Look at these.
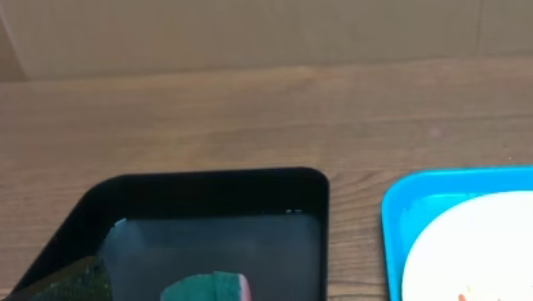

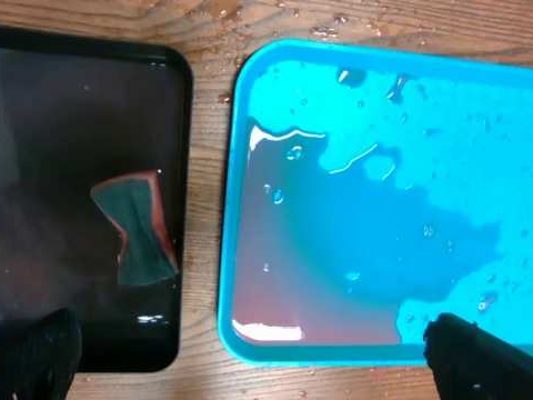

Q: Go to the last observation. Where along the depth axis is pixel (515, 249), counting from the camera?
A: Pixel (515, 249) sits about 0.387 meters away.
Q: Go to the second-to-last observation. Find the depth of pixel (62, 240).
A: Around 0.322 meters.
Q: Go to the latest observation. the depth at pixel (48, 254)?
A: Close to 0.312 meters.
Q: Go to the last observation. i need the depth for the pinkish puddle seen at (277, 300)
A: Its depth is about 0.357 meters.
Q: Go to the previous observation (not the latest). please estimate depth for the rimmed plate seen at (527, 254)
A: Roughly 0.278 meters.
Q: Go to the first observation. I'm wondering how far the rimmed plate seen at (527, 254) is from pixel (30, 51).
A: Looks like 0.680 meters.
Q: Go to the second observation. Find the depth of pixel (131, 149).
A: Approximately 0.306 meters.
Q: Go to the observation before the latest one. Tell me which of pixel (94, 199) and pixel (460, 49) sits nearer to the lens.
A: Pixel (94, 199) is in front.
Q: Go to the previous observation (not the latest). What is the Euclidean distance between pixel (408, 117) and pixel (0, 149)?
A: 0.449 meters
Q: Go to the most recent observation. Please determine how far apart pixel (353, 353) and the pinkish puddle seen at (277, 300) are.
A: Somewhere around 0.105 meters.
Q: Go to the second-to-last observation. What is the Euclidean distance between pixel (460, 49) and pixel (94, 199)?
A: ~0.471 meters
